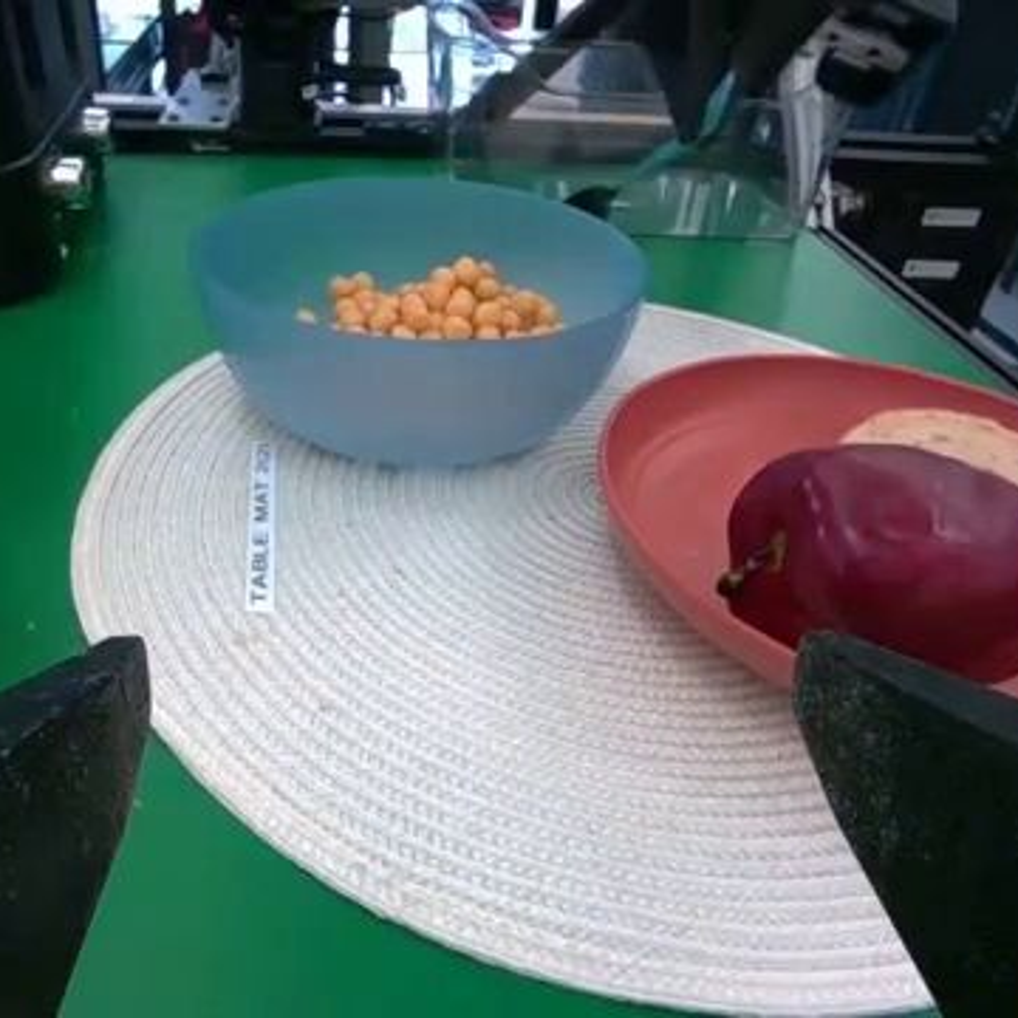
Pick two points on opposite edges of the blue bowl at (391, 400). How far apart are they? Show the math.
True size ≈ 14.7 cm
Edges: (210, 322), (632, 322)
Size in the image = 632 − 210 = 422 px
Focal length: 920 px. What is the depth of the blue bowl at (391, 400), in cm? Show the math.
Distance from the camera = focal length × true size ÷ size in the image = 920 × 14.7 ÷ 422 = 32.0 cm
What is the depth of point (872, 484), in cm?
23.9
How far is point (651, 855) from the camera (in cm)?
21.9
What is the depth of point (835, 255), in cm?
57.6
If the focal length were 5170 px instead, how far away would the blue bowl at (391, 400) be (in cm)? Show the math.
Distance from the camera = focal length × true size ÷ size in the image = 5170 × 14.7 ÷ 422 = 180.1 cm
